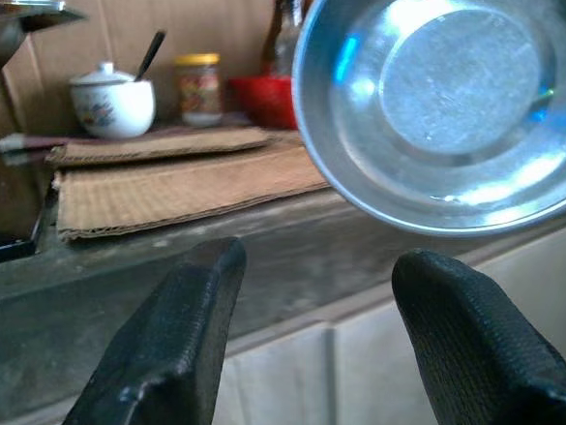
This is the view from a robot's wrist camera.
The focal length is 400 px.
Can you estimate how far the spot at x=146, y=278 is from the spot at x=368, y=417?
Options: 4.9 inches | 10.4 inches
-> 10.4 inches
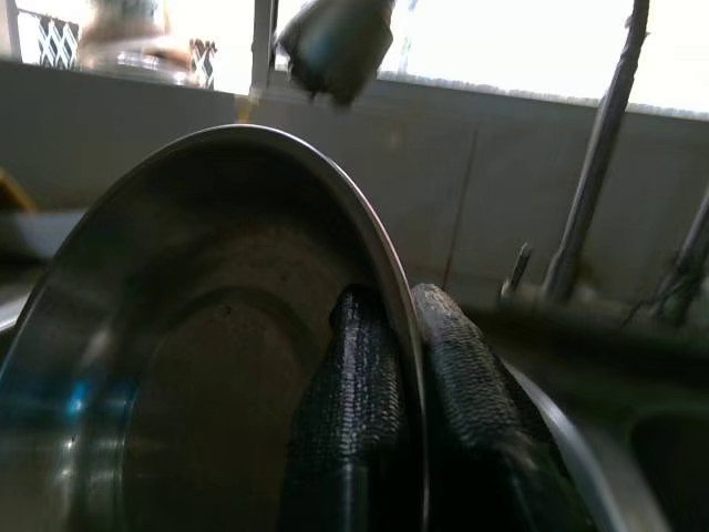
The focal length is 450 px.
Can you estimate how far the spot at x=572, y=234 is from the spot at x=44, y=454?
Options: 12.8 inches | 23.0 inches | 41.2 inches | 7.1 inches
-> 12.8 inches
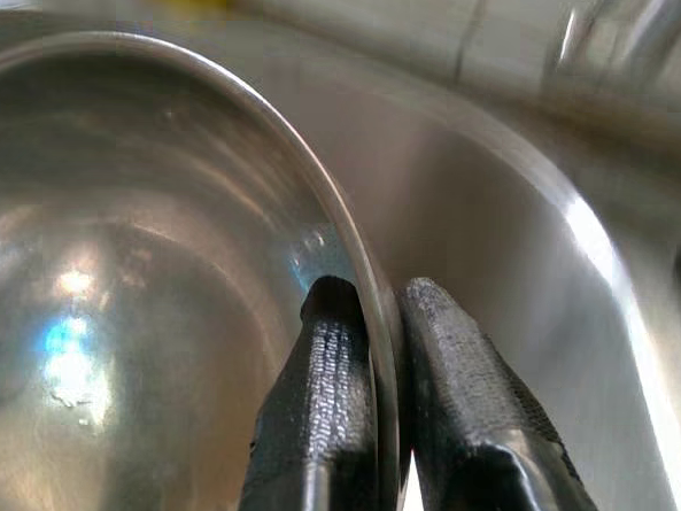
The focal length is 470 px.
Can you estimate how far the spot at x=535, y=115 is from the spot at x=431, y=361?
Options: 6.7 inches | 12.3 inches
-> 12.3 inches
